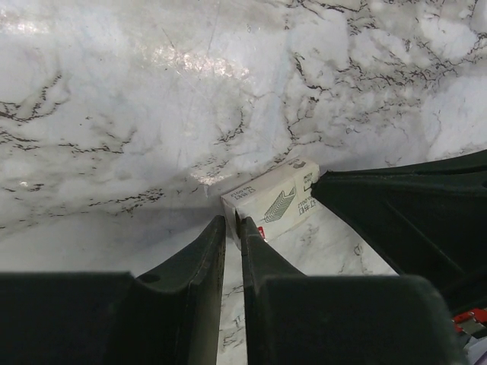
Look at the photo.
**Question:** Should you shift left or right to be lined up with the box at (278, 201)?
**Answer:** right

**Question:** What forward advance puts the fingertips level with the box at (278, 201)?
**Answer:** around 14 mm

